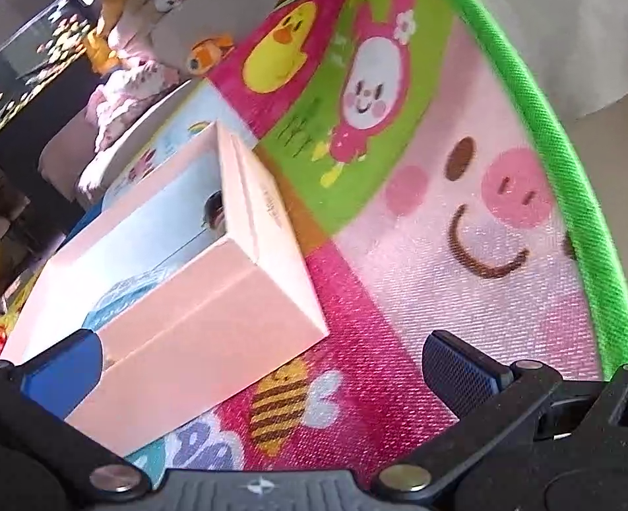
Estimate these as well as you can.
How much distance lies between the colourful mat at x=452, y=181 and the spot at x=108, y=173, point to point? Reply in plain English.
Approximately 1.485 m.
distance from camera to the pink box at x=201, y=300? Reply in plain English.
0.187 m.
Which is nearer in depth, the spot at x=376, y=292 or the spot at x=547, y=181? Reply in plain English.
The spot at x=547, y=181 is closer.
